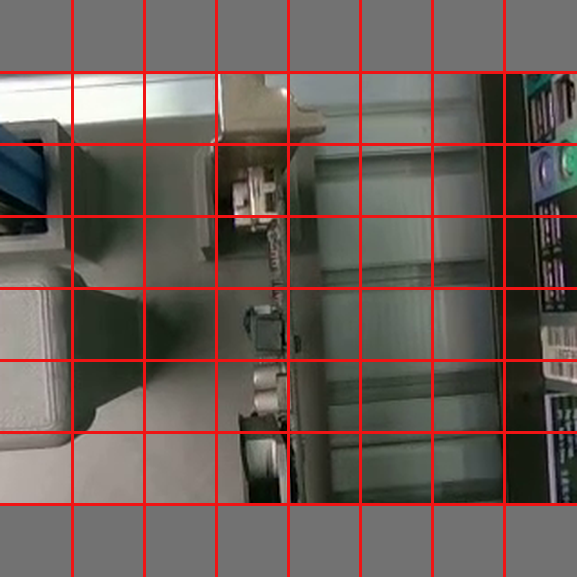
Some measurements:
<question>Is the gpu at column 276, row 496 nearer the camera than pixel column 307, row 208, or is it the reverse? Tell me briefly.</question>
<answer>Pretty sure it's the gpu at column 276, row 496.</answer>
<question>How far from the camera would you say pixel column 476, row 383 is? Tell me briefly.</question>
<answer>Pixel column 476, row 383 sits about 255mm away.</answer>
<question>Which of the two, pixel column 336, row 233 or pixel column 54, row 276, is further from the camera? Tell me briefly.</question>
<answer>Pixel column 336, row 233 is the farther one.</answer>
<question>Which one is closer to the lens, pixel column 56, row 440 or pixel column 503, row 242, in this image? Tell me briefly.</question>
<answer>It looks like pixel column 56, row 440 is nearer.</answer>
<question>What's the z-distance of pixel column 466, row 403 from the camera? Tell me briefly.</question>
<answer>Somewhere near 255mm.</answer>
